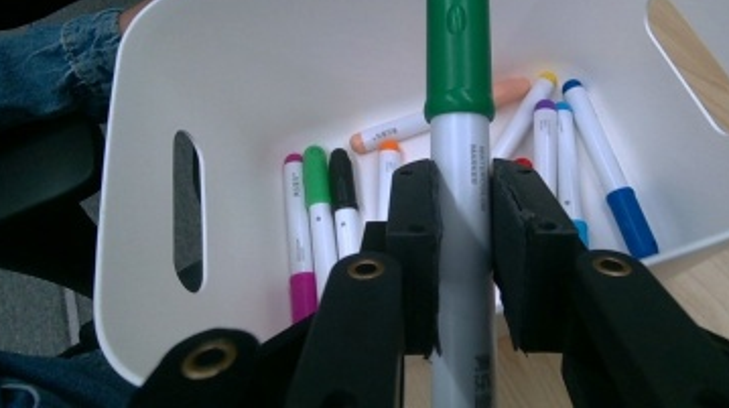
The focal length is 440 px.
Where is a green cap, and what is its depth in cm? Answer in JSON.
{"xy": [457, 7], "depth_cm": 10.8}
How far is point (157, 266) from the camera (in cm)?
17.7
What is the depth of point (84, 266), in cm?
43.5
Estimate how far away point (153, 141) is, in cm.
19.9
